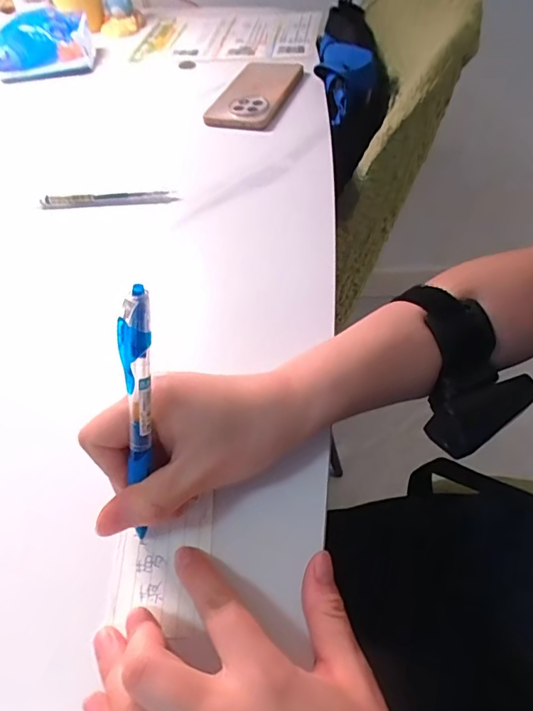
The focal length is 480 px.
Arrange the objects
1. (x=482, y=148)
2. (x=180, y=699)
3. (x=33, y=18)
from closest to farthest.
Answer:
(x=180, y=699) → (x=33, y=18) → (x=482, y=148)

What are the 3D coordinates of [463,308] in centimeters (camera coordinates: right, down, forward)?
(12.0, -2.8, 29.5)

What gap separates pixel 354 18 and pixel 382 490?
31.00 inches

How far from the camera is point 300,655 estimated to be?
222 millimetres

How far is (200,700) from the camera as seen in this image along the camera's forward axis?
18.5 cm

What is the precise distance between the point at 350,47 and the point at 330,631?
2.025 ft

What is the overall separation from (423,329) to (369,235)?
347 mm

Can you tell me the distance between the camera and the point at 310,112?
1.805 ft

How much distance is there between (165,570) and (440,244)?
1.247 m

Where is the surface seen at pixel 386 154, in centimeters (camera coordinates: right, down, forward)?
(12.5, -20.9, 50.5)

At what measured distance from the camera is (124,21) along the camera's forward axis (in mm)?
749

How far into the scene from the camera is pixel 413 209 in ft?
3.924

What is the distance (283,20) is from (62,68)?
0.328 meters

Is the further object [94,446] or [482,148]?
[482,148]

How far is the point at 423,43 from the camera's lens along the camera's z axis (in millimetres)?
567

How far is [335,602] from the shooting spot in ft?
0.734

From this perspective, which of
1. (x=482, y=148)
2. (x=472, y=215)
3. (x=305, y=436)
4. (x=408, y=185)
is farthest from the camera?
(x=472, y=215)

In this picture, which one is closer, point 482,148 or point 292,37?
point 292,37

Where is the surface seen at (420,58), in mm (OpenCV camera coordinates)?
(195, -375, 613)

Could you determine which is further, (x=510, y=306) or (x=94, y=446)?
(x=510, y=306)

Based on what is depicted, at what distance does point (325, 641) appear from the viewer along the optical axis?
0.217 meters

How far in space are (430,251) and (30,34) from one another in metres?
1.040

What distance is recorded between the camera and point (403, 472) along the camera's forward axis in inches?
37.08
